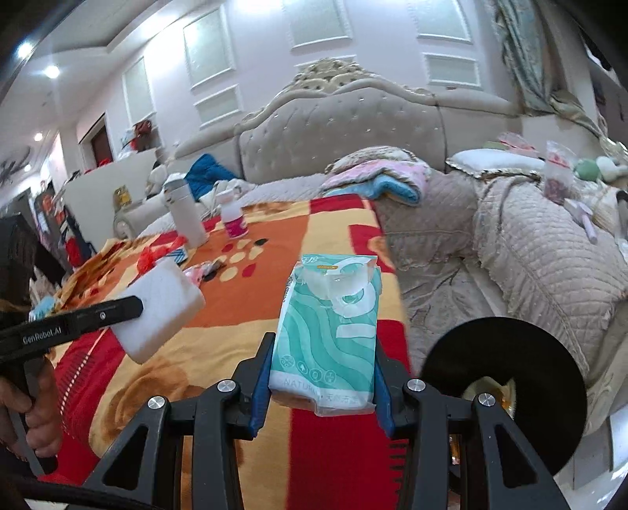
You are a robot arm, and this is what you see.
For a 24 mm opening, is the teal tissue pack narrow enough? nope
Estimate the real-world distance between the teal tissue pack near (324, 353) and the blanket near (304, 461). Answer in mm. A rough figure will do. 103
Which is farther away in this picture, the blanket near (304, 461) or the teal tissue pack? blanket
